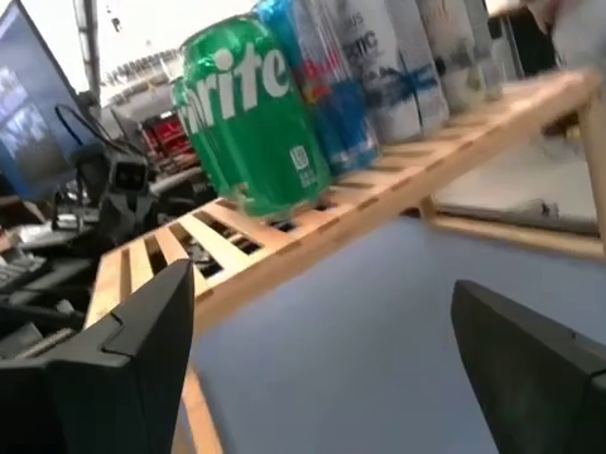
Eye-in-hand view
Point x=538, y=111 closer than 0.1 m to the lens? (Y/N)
N
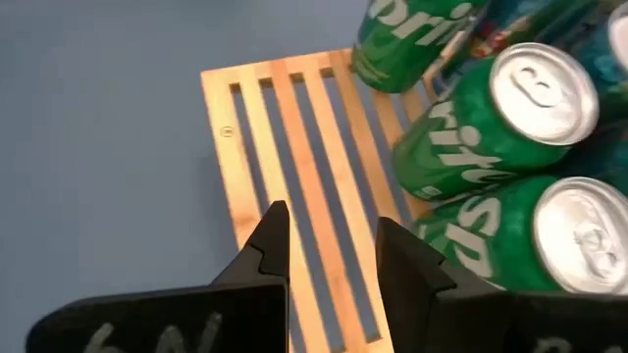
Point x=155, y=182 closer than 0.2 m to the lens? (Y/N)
N
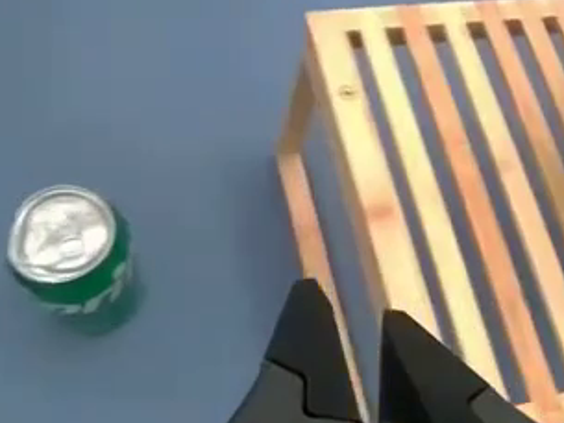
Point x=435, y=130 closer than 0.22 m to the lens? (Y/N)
N
